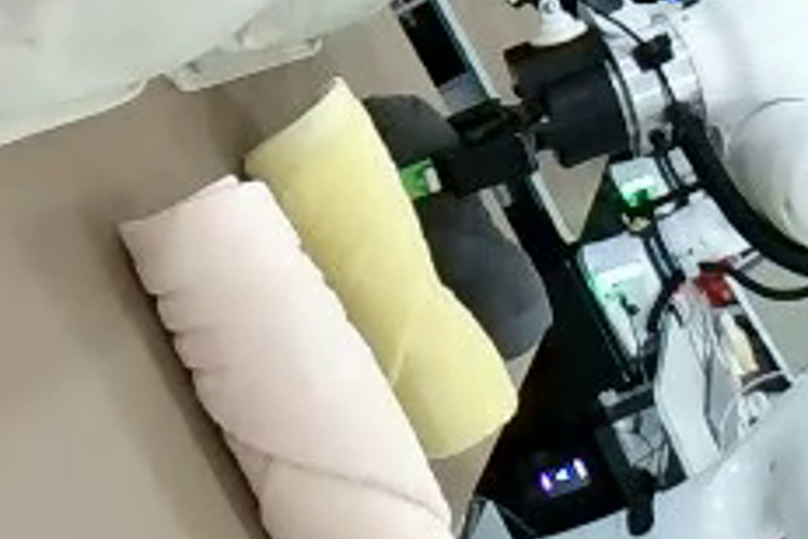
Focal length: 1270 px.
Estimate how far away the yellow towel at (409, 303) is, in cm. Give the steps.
Physical span ≈ 21.2 cm
Opposite edges: (295, 123), (492, 433)
Span in pixels = √((492 − 295)² + (433 − 123)²) = 367 px
Distance from the camera = focal length × physical span ÷ span in pixels = 1270 × 21.2 ÷ 367 = 73.4 cm
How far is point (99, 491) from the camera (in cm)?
48.0
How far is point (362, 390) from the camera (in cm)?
55.7
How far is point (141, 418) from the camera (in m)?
0.53
